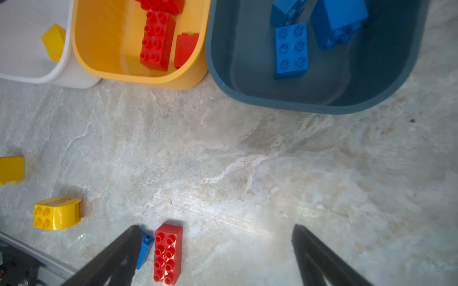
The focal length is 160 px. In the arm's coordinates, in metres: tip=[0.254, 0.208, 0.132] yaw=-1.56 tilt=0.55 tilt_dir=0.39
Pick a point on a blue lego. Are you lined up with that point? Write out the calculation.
Blue lego: at (337, 17)
Where the gripper would land: (236, 186)
Offset right in the image ~ 0.103 m
Offset up in the image ~ 0.166 m
Image right, in the arm's axes = (cos(yaw), sin(yaw)) = (cos(-1.56), sin(-1.56)) = (0.011, -1.000)
Image up, in the arm's axes = (-sin(yaw), cos(yaw)) = (1.000, 0.011)
Move = offset right * image right + offset up * image up = 0.103 * (0.011, -1.000) + 0.166 * (1.000, 0.011) = (0.167, -0.101) m
New position = tip + move = (0.254, 0.208) + (0.167, -0.101) = (0.421, 0.107) m
Distance to move = sqrt(0.167**2 + (-0.101)**2) = 0.195 m
Lined up (within 0.02 m)? 0.195 >= 0.02, so no
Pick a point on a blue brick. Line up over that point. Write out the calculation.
Blue brick: at (290, 35)
Where the gripper would land: (236, 186)
Offset right in the image ~ 0.063 m
Offset up in the image ~ 0.164 m
Image right, in the arm's axes = (cos(yaw), sin(yaw)) = (cos(-1.56), sin(-1.56)) = (0.011, -1.000)
Image up, in the arm's axes = (-sin(yaw), cos(yaw)) = (1.000, 0.011)
Move = offset right * image right + offset up * image up = 0.063 * (0.011, -1.000) + 0.164 * (1.000, 0.011) = (0.165, -0.061) m
New position = tip + move = (0.254, 0.208) + (0.165, -0.061) = (0.419, 0.147) m
Distance to move = sqrt(0.165**2 + (-0.061)**2) = 0.176 m
Lined up to begin with (within 0.02 m)? 0.176 >= 0.02, so no
